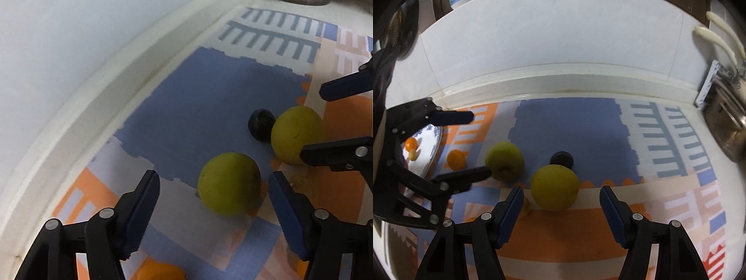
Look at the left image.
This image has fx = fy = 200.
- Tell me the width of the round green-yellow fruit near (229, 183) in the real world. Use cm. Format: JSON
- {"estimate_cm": 4.6}
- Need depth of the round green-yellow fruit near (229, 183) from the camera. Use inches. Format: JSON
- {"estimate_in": 5.1}
